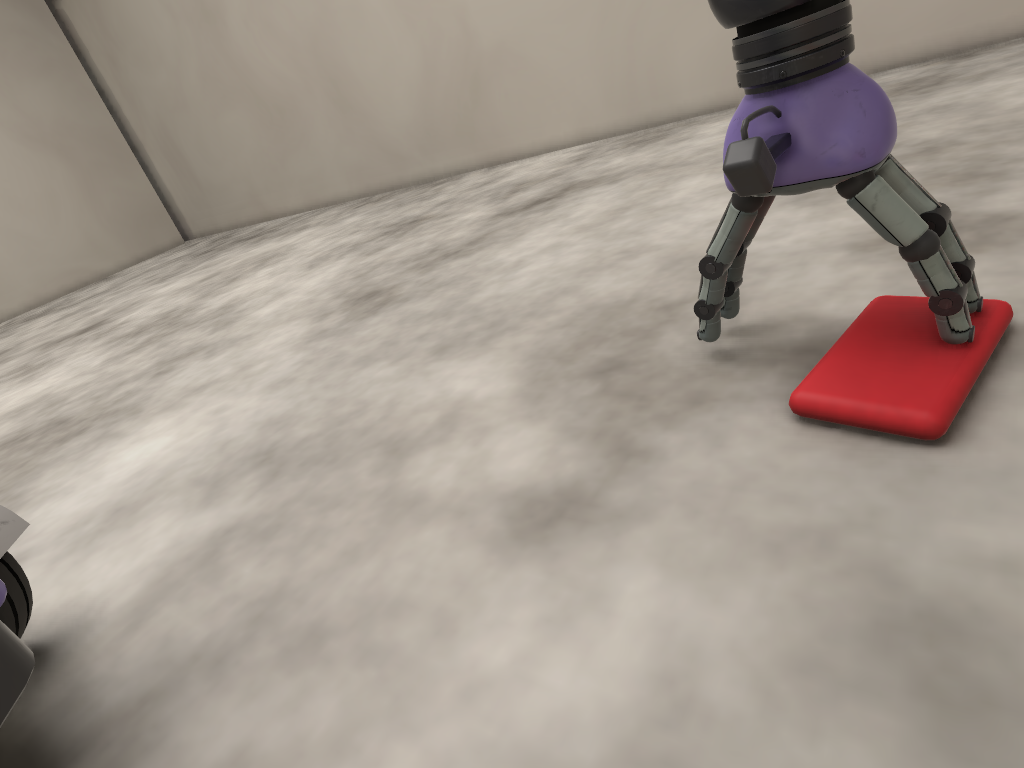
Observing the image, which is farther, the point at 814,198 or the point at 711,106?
the point at 711,106

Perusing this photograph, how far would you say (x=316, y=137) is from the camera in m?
2.093

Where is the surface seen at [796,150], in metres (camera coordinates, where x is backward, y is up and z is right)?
(-0.328, 0.128, 0.156)

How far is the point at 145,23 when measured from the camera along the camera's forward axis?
224.6 centimetres

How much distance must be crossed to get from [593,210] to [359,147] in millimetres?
1348

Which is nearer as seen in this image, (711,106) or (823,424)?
(823,424)

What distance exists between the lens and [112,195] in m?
2.634

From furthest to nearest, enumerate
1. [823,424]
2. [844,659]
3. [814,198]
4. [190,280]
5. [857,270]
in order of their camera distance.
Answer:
[190,280] → [814,198] → [857,270] → [823,424] → [844,659]

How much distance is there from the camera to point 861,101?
31.5 centimetres

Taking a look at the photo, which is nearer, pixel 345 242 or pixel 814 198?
pixel 814 198

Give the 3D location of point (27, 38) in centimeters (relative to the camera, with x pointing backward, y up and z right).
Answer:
(-238.3, 137.3, -192.5)

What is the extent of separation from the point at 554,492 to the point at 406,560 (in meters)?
0.098

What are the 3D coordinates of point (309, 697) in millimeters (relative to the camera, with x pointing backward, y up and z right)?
(-294, -154, -99)

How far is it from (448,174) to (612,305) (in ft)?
4.704

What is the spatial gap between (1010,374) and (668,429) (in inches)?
7.39

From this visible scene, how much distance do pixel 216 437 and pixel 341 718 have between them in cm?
42.6

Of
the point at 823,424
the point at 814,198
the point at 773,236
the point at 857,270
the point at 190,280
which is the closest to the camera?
the point at 823,424

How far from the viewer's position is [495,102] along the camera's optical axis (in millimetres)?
1650

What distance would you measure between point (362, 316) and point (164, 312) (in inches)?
31.64

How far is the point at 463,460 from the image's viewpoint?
43.5 cm

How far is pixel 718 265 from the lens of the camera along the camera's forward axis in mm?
402

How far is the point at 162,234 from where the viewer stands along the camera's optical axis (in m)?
2.800

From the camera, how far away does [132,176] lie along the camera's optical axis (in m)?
2.694
